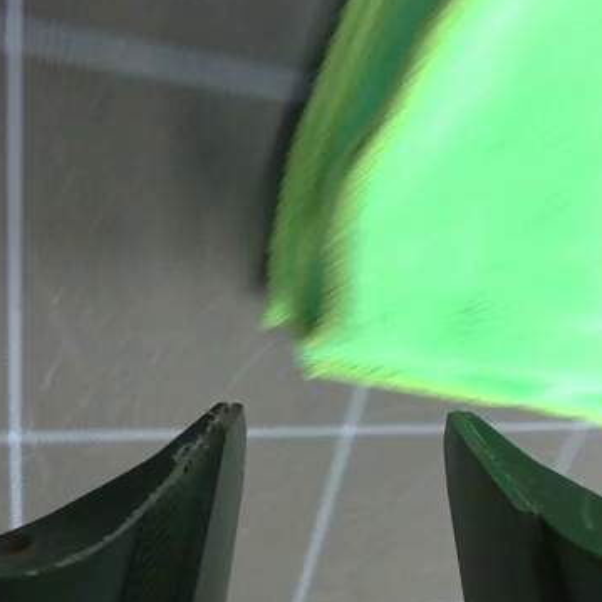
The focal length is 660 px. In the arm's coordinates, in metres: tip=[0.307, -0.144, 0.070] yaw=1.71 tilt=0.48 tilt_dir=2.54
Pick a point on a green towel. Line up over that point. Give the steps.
Green towel: pixel (589, 181)
Going straight down, the gripper lands at: (305, 357)
Offset right in the picture ≈ 0.087 m
Offset up in the picture ≈ 0.037 m
Picture right, in the arm's axes = (cos(yaw), sin(yaw)) = (cos(1.71), sin(1.71)) = (-0.139, 0.990)
Picture up, in the arm's axes = (-sin(yaw), cos(yaw)) = (-0.990, -0.139)
Move = offset right · picture right + offset up · picture up = 0.087 · (-0.139, 0.990) + 0.037 · (-0.990, -0.139) = (-0.049, 0.081) m
Target = tip + move = (0.307, -0.144) + (-0.049, 0.081) = (0.258, -0.063) m
Distance to move = √((-0.049)² + 0.081²) = 0.095 m
Lined up before moving (within 0.02 m)? 0.095 ≥ 0.02, so no
